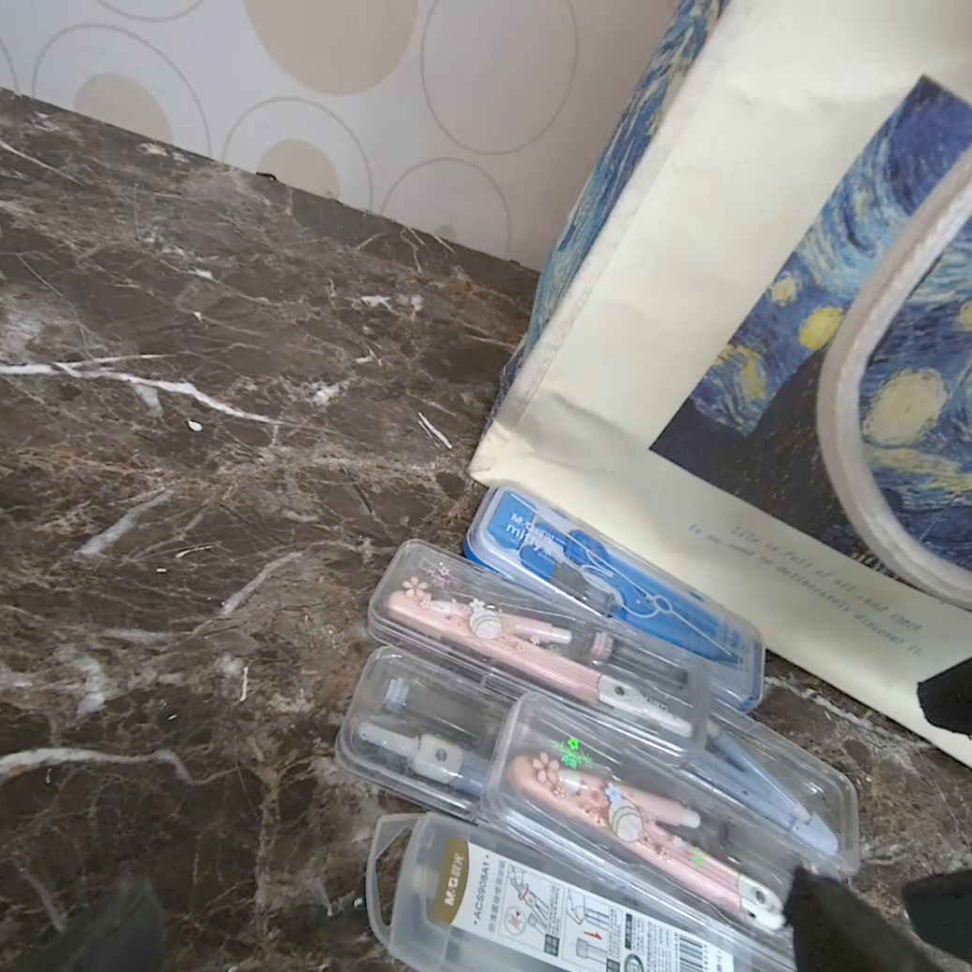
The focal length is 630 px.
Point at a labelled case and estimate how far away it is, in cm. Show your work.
Location: (544, 550)
Opposite edges: (478, 513), (762, 675)
Size in the image = √((762 − 478)² + (675 − 513)²) = 327 px
Real size ≈ 15.8 cm
Distance from the camera = focal length × real size / size in the image = 630 × 15.8 / 327 = 30.4 cm
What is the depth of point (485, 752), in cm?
23.5
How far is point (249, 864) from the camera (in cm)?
19.6
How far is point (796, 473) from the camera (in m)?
0.271
